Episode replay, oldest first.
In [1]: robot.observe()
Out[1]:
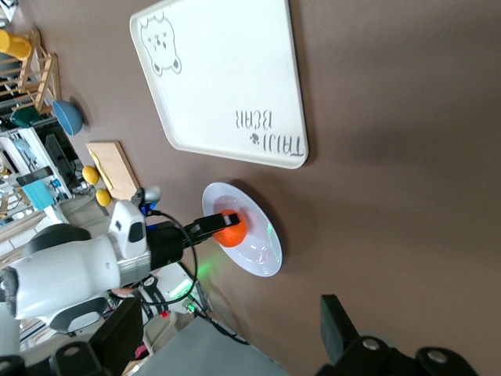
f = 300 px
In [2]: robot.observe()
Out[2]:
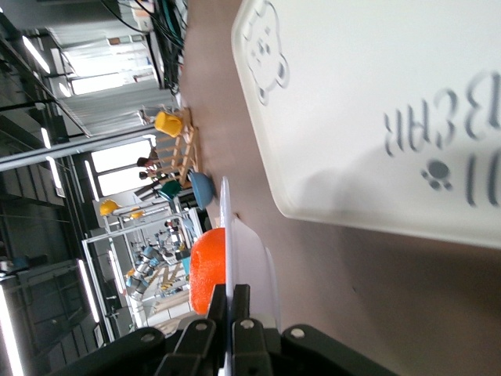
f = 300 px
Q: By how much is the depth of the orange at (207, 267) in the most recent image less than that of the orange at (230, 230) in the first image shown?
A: 40.3 centimeters
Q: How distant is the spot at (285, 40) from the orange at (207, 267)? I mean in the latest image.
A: approximately 23.9 centimeters
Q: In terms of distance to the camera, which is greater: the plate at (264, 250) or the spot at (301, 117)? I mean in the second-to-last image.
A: the plate at (264, 250)
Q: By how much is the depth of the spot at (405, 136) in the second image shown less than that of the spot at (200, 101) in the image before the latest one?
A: 35.0 centimeters
